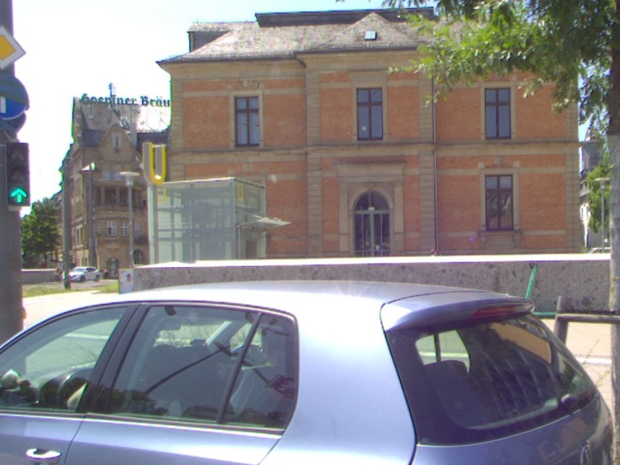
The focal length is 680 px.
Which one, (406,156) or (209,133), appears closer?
(406,156)

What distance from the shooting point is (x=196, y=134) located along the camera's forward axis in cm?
3508

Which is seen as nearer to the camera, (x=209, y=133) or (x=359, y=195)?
(x=359, y=195)

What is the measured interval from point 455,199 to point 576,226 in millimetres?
5912

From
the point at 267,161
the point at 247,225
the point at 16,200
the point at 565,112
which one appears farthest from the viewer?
the point at 267,161

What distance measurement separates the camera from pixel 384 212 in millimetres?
32593

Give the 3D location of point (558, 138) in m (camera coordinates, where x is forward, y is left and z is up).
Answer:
(31.61, -11.94, 4.38)

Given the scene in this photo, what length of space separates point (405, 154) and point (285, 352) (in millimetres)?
29471

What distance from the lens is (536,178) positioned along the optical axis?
104 feet

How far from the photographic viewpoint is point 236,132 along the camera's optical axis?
114ft

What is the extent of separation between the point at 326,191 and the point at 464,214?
675 centimetres

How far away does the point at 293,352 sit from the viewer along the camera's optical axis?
342 cm

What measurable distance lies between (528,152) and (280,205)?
1235cm

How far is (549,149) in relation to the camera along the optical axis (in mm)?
31653

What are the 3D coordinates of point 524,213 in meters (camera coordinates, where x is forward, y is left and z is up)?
(31.80, -10.31, 0.89)

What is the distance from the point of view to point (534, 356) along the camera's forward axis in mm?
2827

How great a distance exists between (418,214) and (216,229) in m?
10.9

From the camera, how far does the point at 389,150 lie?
32.4 m

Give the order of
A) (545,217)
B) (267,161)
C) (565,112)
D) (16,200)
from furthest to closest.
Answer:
(267,161) → (545,217) → (16,200) → (565,112)

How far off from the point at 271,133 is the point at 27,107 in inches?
978

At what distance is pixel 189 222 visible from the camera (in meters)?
25.5

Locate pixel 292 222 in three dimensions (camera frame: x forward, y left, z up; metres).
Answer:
(33.93, 0.77, 0.43)

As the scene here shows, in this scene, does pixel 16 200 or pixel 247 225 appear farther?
pixel 247 225
